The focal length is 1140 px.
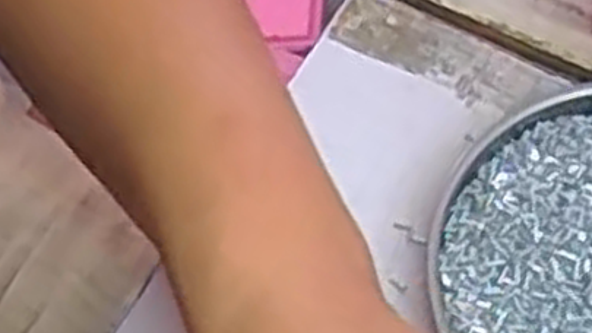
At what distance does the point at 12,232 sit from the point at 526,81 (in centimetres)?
21.1

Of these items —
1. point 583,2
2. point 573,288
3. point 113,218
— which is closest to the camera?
point 573,288

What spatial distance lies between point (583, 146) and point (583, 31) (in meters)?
0.064

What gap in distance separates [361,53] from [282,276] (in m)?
0.172

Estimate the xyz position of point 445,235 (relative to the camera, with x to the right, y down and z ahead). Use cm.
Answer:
(4.8, 2.2, 36.6)

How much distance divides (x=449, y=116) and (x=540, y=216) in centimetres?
7.0

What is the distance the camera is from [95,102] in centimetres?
32.5

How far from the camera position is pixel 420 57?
16.67 inches

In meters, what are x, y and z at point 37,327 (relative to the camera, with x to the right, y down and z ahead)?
(-0.097, 0.061, 0.431)

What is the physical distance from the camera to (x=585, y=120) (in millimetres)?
383

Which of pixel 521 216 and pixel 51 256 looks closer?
pixel 521 216

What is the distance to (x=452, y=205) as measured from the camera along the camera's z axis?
0.371 meters

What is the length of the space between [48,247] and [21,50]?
11.9cm

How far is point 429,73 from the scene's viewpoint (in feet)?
1.378

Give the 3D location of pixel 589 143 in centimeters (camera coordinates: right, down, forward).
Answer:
(9.6, -0.7, 37.3)

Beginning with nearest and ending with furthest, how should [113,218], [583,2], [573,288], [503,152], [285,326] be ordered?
[285,326] → [573,288] → [503,152] → [583,2] → [113,218]

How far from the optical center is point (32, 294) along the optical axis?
443 mm

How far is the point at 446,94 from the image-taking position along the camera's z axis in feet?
1.367

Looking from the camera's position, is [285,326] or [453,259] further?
[453,259]

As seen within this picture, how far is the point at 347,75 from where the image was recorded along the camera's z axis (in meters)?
0.426

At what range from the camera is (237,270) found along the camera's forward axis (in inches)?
10.75

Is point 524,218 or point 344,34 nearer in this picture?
point 524,218

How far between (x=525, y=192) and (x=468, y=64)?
71 millimetres
